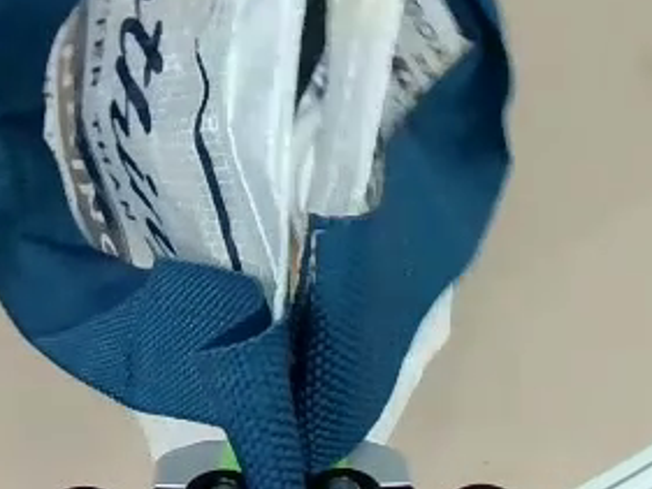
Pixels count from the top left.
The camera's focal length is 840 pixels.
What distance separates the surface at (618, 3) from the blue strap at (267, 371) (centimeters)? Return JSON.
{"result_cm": 38.8}

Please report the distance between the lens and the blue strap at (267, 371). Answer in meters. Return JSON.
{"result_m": 0.117}

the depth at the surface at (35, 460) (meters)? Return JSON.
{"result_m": 0.445}

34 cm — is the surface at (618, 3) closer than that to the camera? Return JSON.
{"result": false}

